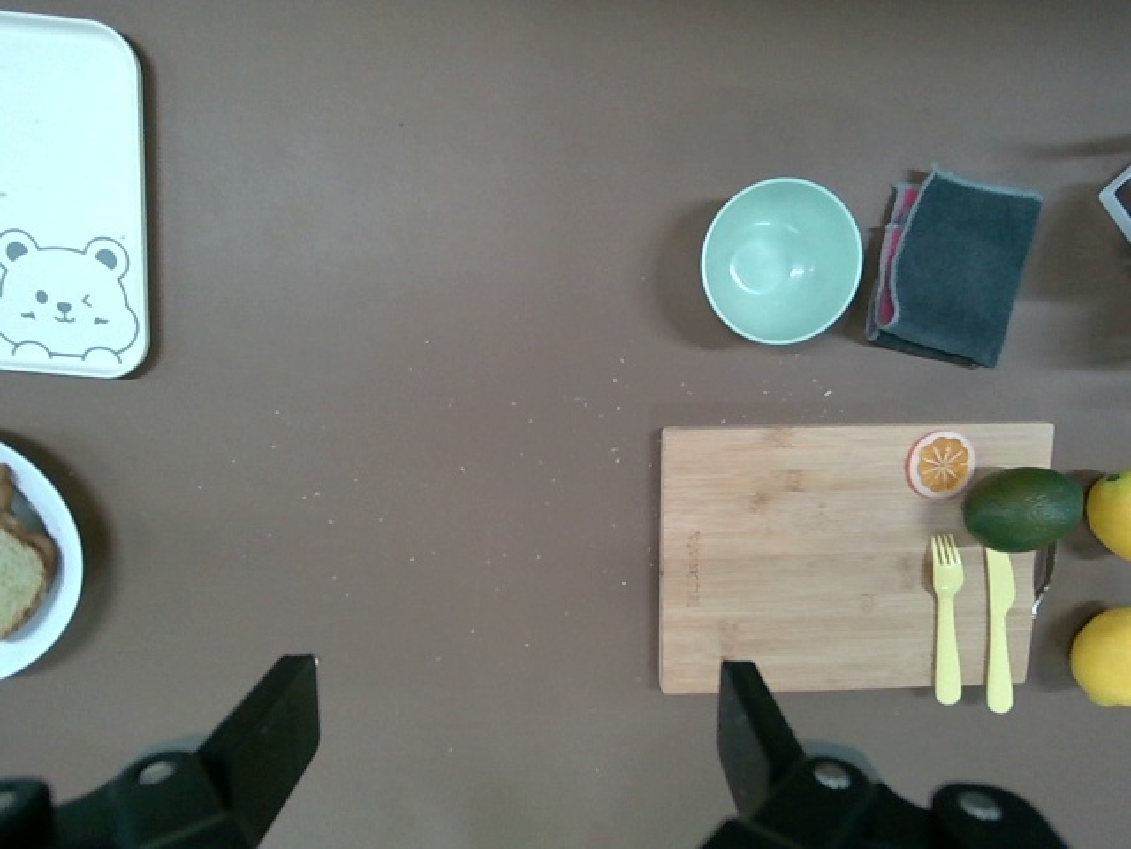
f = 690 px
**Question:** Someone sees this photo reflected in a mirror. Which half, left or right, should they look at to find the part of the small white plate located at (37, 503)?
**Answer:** Right

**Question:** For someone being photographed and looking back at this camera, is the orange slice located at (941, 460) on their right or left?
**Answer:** Left

